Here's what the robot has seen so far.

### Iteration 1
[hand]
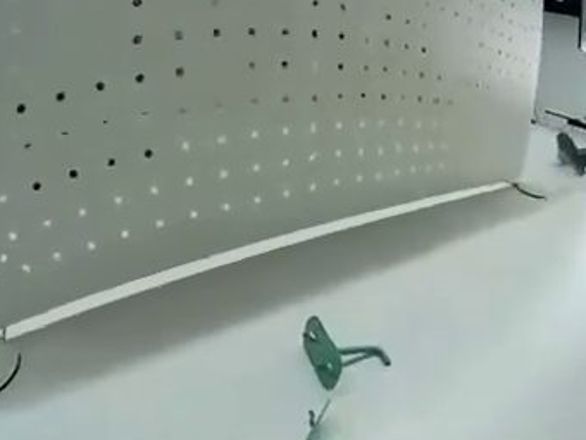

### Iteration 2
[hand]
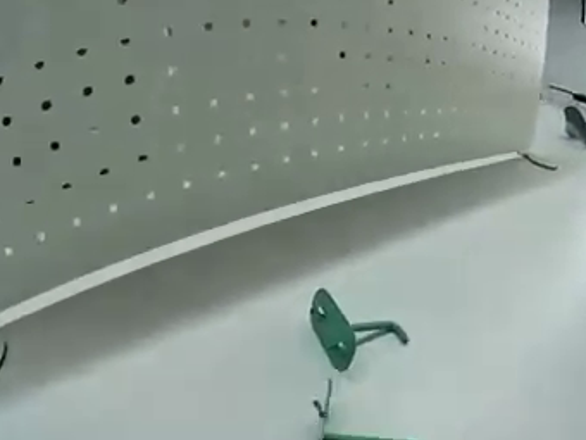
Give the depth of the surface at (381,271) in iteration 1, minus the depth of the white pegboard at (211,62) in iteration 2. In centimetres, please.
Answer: 6.3 centimeters
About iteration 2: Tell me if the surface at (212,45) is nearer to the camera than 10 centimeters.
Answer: no
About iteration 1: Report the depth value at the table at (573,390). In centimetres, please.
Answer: 15.6 centimeters
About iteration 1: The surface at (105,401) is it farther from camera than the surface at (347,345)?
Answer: no
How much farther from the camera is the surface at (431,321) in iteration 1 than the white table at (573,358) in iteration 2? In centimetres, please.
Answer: 7.4 centimeters
